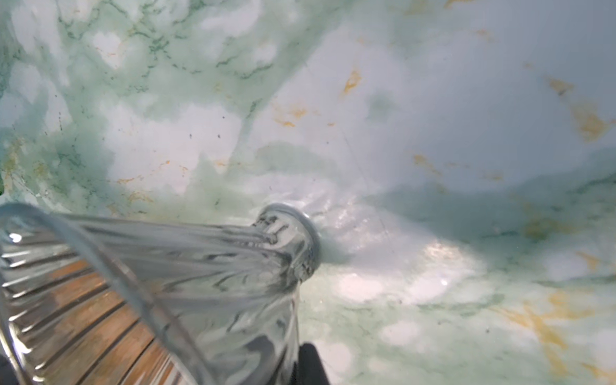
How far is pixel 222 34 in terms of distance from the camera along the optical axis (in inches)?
5.12

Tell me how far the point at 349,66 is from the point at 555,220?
7.1cm

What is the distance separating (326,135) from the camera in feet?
0.409

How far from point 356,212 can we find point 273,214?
37 millimetres

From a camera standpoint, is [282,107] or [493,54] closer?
[493,54]

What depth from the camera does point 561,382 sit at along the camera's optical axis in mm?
117

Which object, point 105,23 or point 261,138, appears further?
point 105,23

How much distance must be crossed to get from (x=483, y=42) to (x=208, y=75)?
10.0cm

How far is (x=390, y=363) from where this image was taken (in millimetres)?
147

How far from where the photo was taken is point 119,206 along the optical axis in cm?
21.0

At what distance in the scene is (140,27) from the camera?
150mm

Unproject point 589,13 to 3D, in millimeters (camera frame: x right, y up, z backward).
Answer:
(64, 39, -82)

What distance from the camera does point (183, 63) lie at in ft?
0.475

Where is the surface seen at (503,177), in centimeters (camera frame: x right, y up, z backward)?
(5.5, 0.4, -10.3)

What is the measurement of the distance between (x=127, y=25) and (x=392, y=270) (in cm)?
15.4

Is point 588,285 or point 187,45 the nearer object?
point 588,285

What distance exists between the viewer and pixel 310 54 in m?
0.116

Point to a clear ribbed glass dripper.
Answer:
[143,293]
